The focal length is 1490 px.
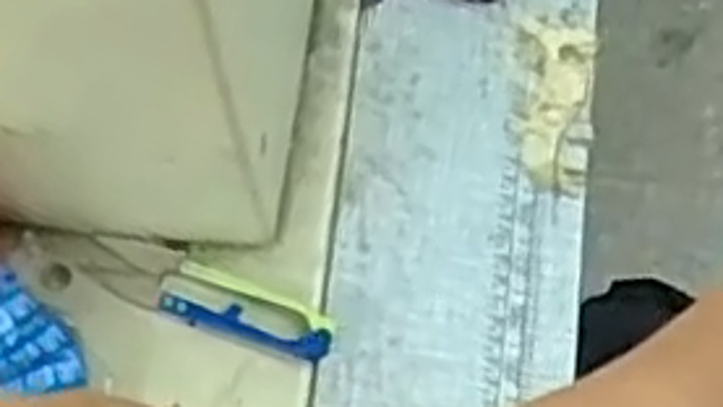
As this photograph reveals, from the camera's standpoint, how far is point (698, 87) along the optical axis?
1.50 m

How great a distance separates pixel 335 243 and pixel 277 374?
6.8 cm

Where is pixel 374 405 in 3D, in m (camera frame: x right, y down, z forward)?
(0.006, 0.090, 0.669)

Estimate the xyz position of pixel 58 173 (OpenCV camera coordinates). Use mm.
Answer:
(-125, -13, 637)

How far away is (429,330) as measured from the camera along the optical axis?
0.68 m

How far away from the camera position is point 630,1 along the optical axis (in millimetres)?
1541

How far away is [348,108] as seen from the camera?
0.72 m

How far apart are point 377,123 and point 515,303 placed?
0.362 ft

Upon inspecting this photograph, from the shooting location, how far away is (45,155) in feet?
2.03

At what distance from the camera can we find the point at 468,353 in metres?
0.68

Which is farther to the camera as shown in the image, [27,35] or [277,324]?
[277,324]

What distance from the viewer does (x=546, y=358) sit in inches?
26.78

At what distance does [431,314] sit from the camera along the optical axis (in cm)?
68.2

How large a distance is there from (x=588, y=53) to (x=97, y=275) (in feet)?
0.83

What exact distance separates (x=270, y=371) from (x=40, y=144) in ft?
0.47

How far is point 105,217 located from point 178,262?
0.04m

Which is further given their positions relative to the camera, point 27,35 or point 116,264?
point 116,264

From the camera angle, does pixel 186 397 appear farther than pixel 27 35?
Yes

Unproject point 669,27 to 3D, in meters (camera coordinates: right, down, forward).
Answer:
(0.321, -0.184, 1.527)

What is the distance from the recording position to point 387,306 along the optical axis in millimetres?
684
